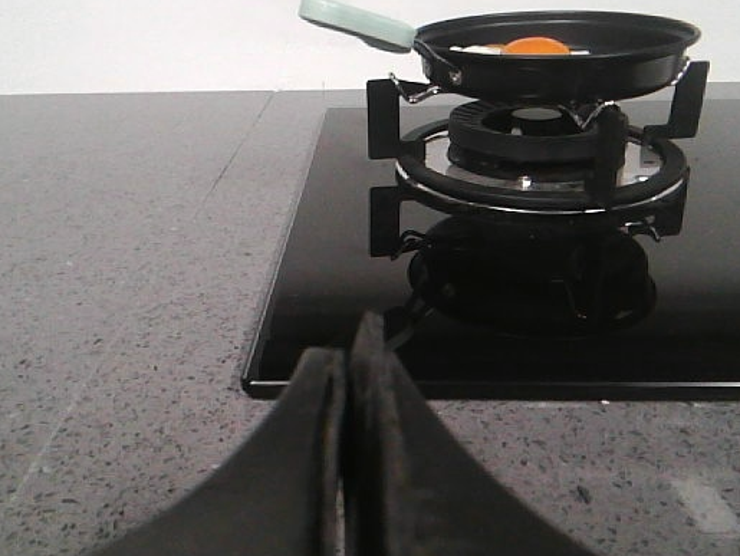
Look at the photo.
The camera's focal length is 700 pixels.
<question>which is nearer, the point at (382, 489) or the pale green handle</question>
<answer>point at (382, 489)</answer>
<question>camera to the point at (447, 68) distance pls
Answer in millimetres. A rough figure will do. Digits only.</question>
<answer>380</answer>
<question>What's the z-distance of the point at (177, 489) from the camera? Answer in millimetres. A rough figure will do. Digits only.</question>
<answer>216</answer>
